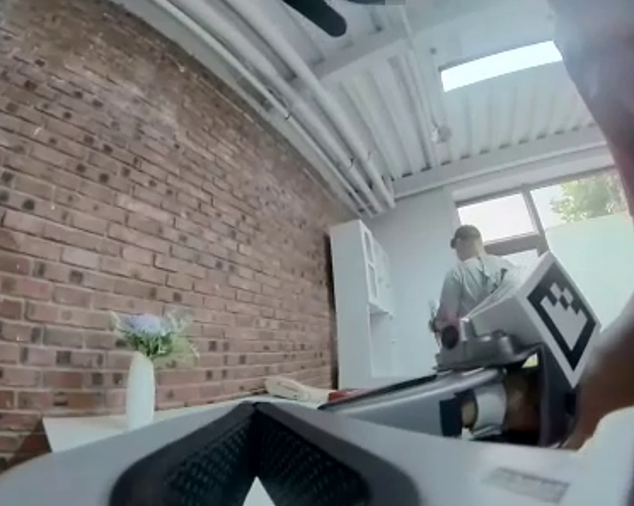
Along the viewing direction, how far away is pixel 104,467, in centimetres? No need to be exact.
About 4 centimetres
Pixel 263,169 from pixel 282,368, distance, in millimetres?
About 1198 millimetres
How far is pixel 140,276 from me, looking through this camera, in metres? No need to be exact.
About 0.72 metres
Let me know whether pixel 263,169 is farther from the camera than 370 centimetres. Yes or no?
No
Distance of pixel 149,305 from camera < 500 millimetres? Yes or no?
No
